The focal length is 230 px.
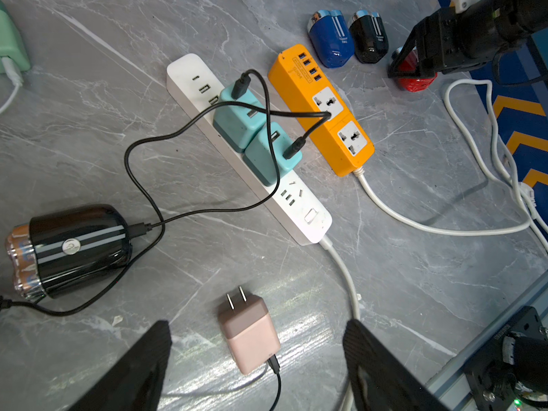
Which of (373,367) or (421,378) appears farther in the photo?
(421,378)

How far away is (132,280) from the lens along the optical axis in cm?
19.0

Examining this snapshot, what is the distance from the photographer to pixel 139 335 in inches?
7.30

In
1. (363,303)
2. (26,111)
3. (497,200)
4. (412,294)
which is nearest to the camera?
(26,111)

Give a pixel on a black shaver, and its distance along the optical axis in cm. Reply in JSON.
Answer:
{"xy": [72, 249], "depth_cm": 15.2}

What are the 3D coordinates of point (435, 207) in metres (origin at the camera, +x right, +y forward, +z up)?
(0.250, 0.376, -0.003)

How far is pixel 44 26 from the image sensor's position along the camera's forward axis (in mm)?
198

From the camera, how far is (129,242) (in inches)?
6.95

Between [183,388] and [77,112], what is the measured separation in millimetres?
247

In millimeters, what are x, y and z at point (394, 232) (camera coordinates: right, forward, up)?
(164, 329, -34)

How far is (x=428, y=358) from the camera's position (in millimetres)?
309

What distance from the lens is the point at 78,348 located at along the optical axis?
16.7cm

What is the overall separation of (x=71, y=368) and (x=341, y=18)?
0.47 m

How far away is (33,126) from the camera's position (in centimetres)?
18.1

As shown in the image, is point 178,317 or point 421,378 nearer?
point 178,317

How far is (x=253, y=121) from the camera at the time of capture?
187mm

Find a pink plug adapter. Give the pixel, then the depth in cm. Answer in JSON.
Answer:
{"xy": [250, 338], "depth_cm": 19.6}

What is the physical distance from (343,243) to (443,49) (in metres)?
0.26

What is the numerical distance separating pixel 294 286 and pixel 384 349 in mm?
173
